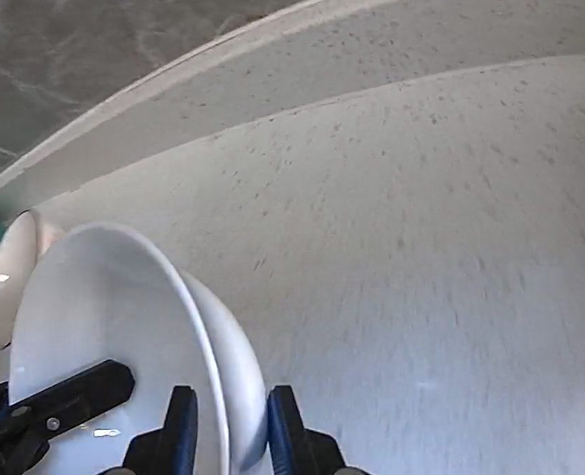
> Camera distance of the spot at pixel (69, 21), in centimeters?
I'd estimate 22.5cm.
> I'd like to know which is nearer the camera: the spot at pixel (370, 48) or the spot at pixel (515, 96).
The spot at pixel (515, 96) is nearer.
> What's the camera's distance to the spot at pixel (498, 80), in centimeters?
Roughly 20.8cm from the viewpoint.
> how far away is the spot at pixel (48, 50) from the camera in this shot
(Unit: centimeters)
About 24.5cm.
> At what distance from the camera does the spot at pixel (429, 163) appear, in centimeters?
21.5cm, roughly.
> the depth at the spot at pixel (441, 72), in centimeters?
Somewhere near 22.8cm.
